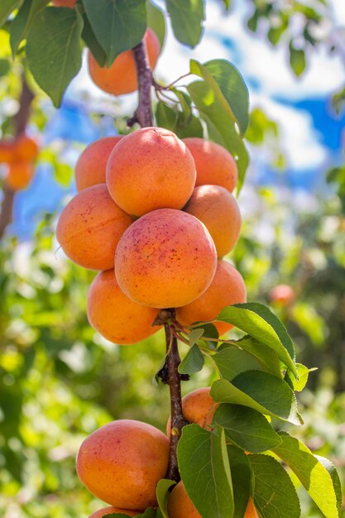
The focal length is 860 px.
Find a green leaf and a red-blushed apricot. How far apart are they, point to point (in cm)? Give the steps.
Green leaf: at (219, 124), depth ≈ 48.6 cm
Red-blushed apricot: at (165, 259), depth ≈ 36.7 cm
Offset across the image ≈ 8.1 cm
Depth offset = 48.6 − 36.7 = 11.9 cm
Distance = √(offset across the image² + depth offset²) = √(8.1² + 11.9²) = 14.4 cm
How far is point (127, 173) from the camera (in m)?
0.391
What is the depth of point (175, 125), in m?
0.496
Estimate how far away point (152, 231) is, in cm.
36.9
